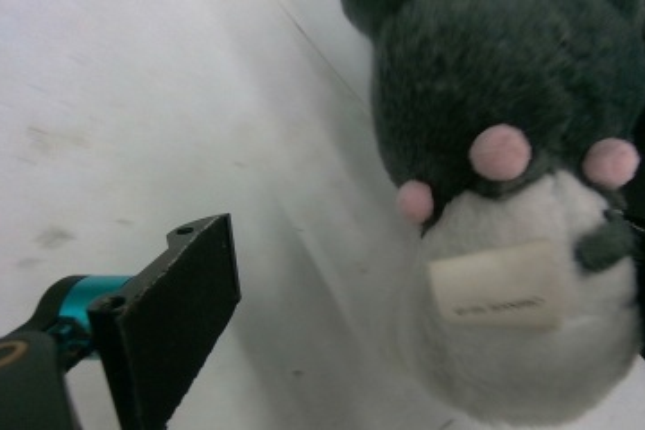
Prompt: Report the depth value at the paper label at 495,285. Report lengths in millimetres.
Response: I'd say 58 mm.

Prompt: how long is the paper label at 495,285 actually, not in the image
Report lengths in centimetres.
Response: I'd say 2.0 cm.

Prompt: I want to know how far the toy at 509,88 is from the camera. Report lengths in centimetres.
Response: It's about 7.1 cm away.

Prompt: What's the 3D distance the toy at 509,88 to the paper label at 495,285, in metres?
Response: About 0.036 m, straight-line.

